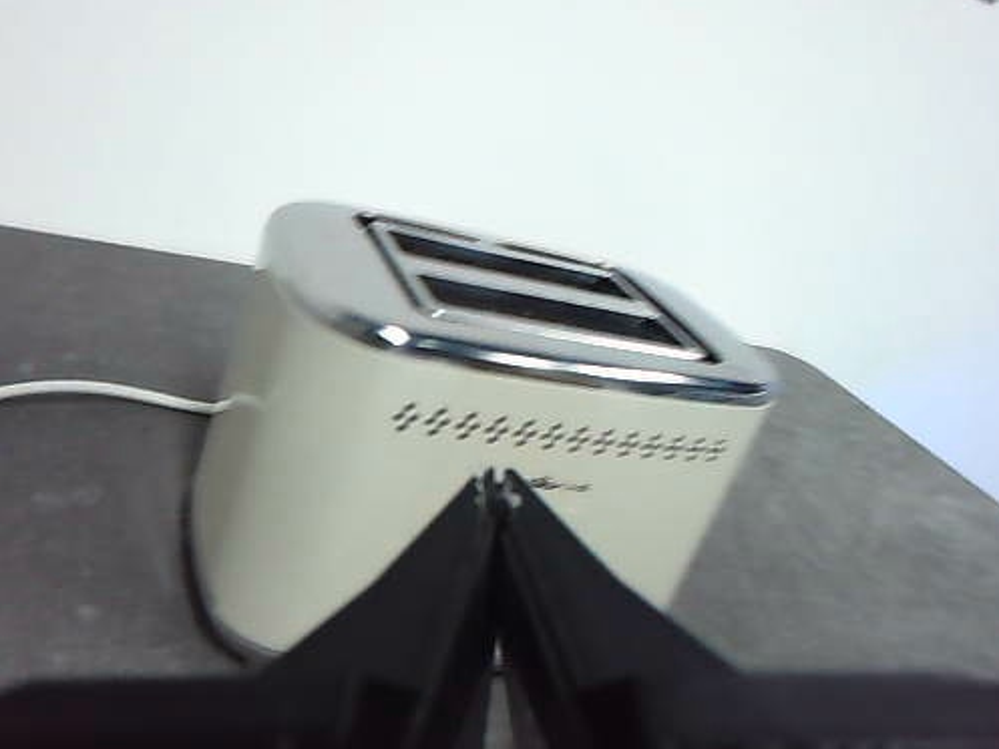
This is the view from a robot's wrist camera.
- Would a 29 cm advance of the TCP along its approach vector fall short of the toaster at pixel column 411, row 356?
- no
- Is the toaster at pixel column 411, row 356 positioned to the left or right of the gripper in this frame? Reply in plain English.
- The answer is left.
